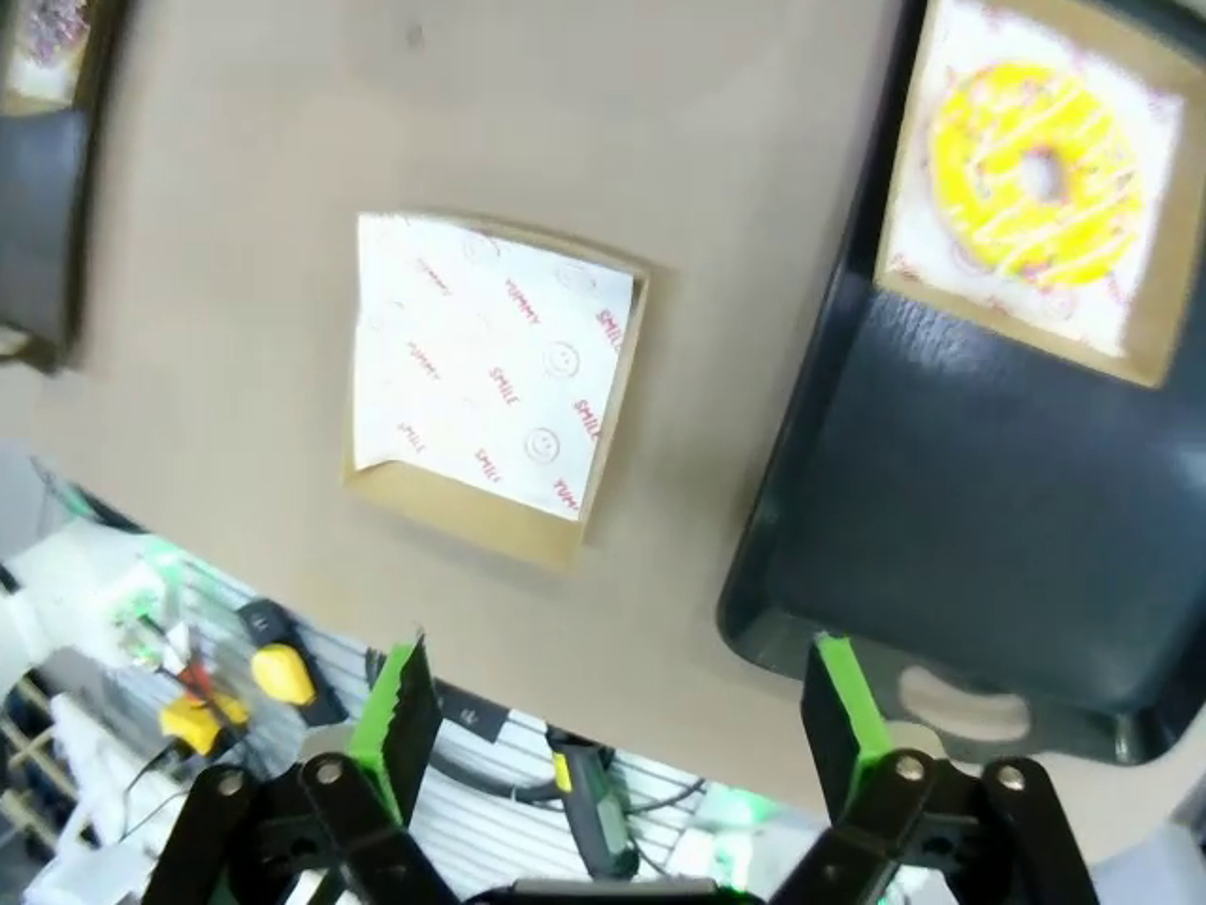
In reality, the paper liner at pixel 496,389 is 123 mm wide.
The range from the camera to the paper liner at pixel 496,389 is 330 mm.
